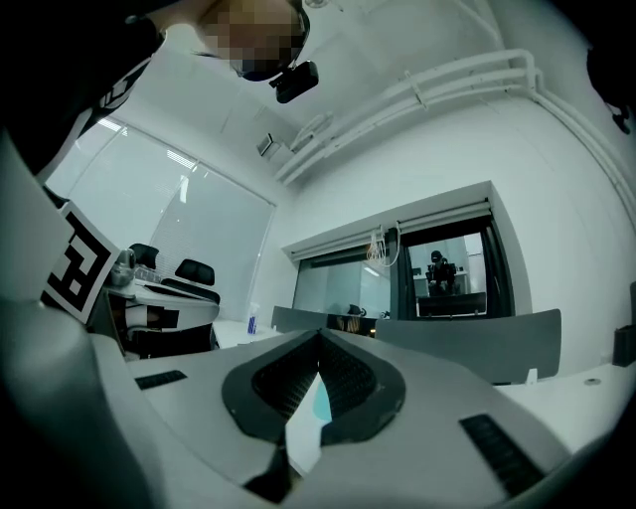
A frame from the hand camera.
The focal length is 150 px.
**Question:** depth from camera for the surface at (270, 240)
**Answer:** 1.88 metres

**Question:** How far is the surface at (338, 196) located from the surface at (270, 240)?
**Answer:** 0.99 metres

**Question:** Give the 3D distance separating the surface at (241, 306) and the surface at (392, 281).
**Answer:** 1.51 metres

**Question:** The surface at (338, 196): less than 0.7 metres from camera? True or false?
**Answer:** false

